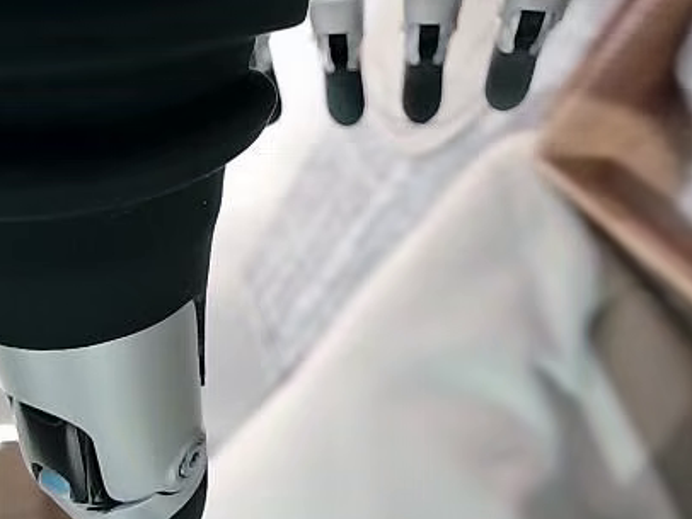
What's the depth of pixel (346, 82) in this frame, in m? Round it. 0.15 m
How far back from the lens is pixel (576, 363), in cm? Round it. 38 cm
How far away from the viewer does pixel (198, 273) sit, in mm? 79 mm
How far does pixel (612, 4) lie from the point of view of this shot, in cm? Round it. 66 cm
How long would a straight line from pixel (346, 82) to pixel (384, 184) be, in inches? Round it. 32 in
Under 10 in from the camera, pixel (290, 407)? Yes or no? no
